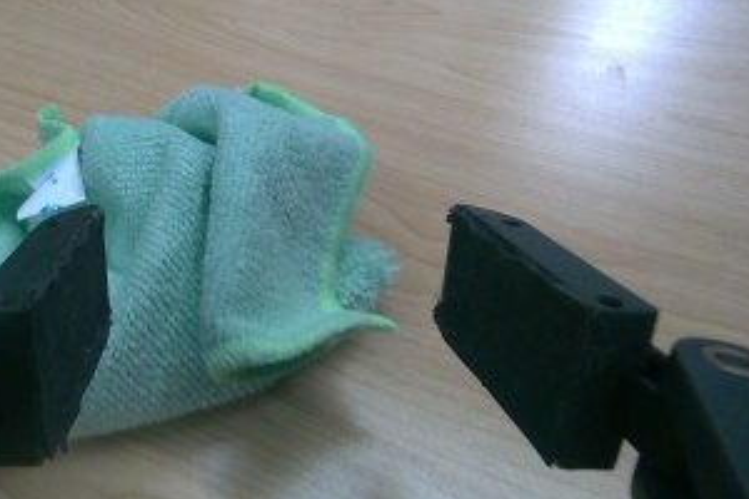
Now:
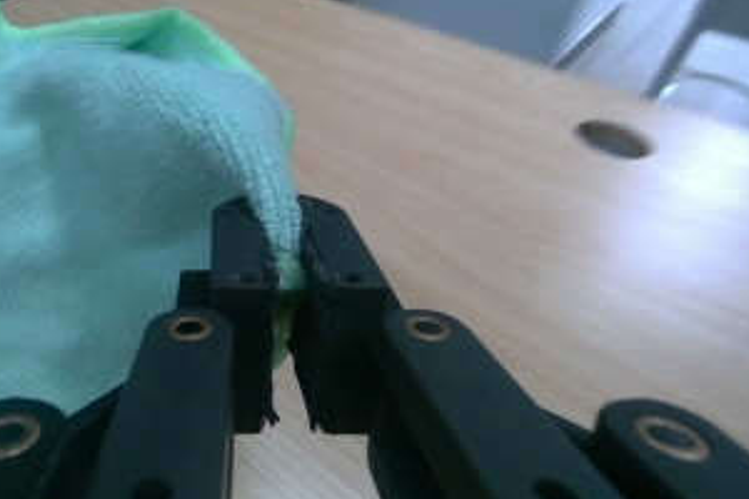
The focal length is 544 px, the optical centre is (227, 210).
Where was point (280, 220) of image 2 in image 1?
moved
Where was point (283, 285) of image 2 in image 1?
on the gripper
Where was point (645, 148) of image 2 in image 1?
out of view
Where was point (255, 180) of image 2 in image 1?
moved
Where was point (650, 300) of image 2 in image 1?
[475, 41]
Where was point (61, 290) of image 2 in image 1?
out of view
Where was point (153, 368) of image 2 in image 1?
on the gripper
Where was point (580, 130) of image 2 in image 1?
out of view
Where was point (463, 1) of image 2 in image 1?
out of view
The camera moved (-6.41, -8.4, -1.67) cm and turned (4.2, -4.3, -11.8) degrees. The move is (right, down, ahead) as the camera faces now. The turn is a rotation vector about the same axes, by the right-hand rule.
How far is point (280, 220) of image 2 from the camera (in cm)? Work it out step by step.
Same point in image 1: it moved, so can't triangulate
Estimated depth ~ 9.5 cm
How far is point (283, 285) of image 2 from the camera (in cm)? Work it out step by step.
Same point in image 1: it moves with the camera, so can't triangulate
Estimated depth ~ 8.8 cm
